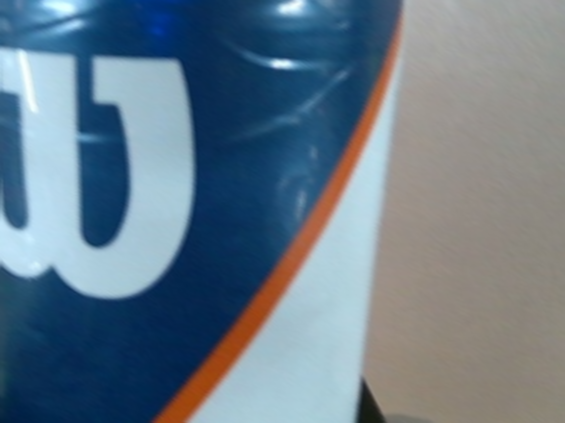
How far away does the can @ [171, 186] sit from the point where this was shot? 7.6 centimeters
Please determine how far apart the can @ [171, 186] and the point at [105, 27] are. 2.2 centimeters
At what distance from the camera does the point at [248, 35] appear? 7.3 centimeters
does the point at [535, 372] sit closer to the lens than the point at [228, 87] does Nope
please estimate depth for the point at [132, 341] 8.3 centimeters
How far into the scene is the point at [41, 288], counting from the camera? 8.2 centimeters
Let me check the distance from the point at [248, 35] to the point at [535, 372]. 31.5 centimeters
